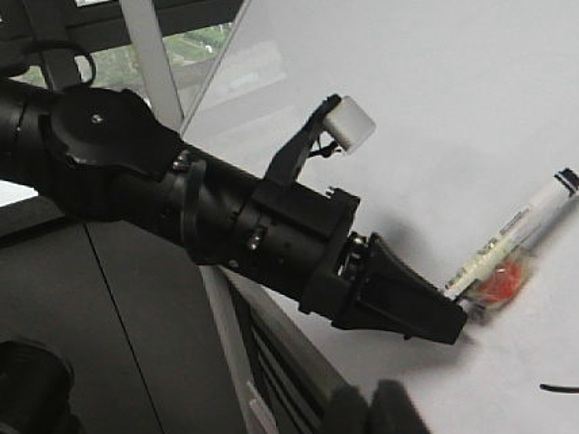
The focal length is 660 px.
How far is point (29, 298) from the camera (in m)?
1.010
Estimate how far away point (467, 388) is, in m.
0.400
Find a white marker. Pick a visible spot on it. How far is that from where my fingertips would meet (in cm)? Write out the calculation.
Where the fingertips would meet: pixel (377, 433), depth ≈ 11.7 cm
White marker: pixel (535, 217), depth ≈ 38.8 cm
Forward = object depth - fingertip depth = 38.8 - 11.7 = 27.1 cm
Right of the fingertips ≈ 9.4 cm
Down from the fingertips ≈ -5.3 cm
Straight-line distance = sqrt(forward^2 + right^2 + down^2) = sqrt(27.1^2 + 9.4^2 + (-5.3)^2) = 29.2 cm
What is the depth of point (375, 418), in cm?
9.7
